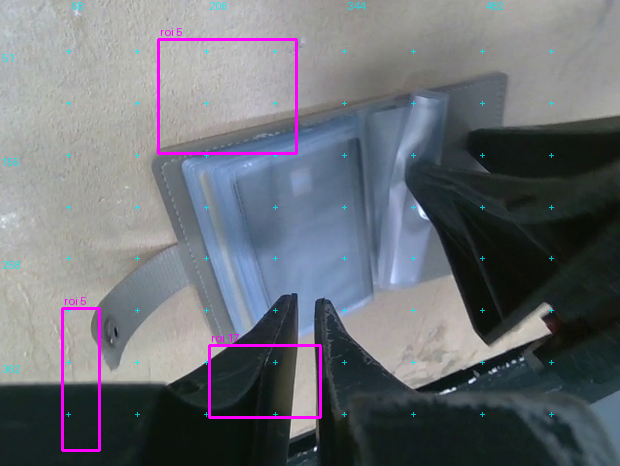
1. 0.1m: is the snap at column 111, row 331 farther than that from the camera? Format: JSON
{"estimate": true}
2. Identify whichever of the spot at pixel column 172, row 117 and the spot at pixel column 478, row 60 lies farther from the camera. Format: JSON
{"estimate": "spot at pixel column 478, row 60"}
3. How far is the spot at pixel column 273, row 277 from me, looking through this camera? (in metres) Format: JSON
{"estimate_m": 0.188}
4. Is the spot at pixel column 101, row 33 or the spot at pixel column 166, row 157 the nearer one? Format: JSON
{"estimate": "spot at pixel column 101, row 33"}
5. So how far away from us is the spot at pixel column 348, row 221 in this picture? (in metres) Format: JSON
{"estimate_m": 0.187}
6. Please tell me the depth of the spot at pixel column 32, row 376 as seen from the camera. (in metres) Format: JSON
{"estimate_m": 0.188}
